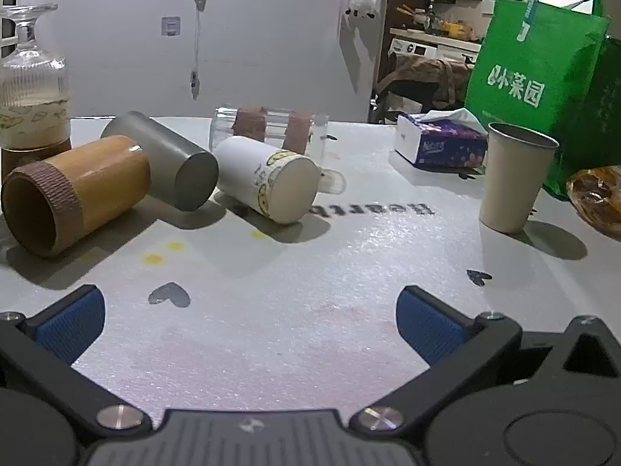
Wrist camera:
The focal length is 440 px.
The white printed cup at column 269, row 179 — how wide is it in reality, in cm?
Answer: 5.8 cm
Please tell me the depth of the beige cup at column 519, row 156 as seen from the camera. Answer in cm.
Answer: 38.7 cm
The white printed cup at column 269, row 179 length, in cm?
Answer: 9.9 cm
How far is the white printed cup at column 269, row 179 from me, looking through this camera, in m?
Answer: 0.387 m
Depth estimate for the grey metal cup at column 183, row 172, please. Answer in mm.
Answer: 396 mm
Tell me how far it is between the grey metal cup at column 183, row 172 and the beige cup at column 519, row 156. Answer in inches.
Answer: 13.0 in
